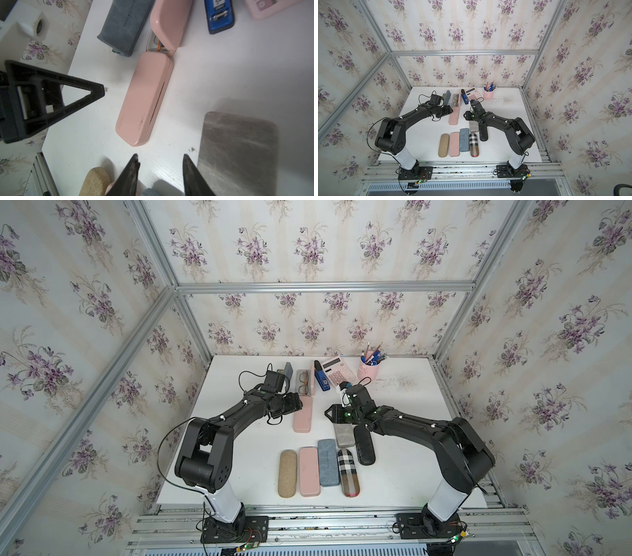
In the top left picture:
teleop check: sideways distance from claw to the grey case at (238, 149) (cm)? right by 8 centimetres
